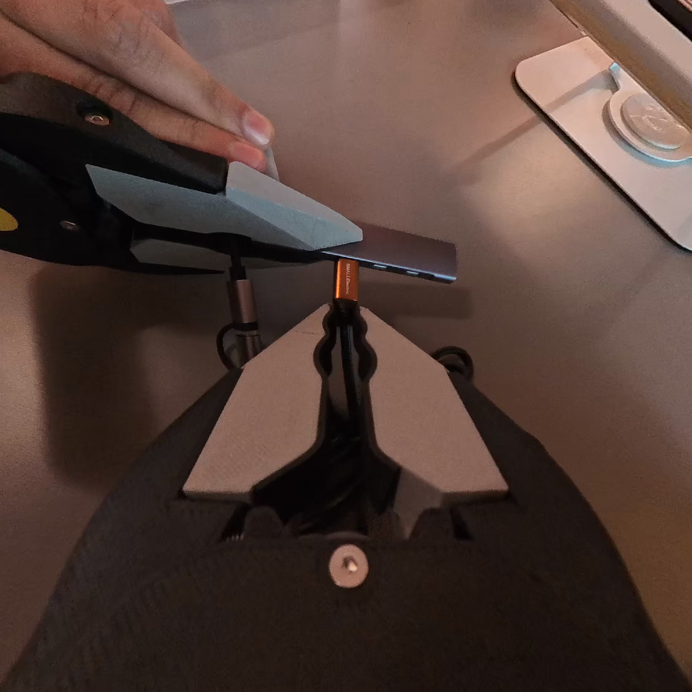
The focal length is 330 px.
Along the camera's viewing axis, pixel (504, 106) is 10.9 in out.
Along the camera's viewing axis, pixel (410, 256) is 6.6 in out.
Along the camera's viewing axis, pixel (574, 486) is 2.6 in out.
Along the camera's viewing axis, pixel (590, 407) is 8.0 in out.
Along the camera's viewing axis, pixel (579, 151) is 10.8 in out.
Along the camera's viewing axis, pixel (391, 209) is 8.9 in out.
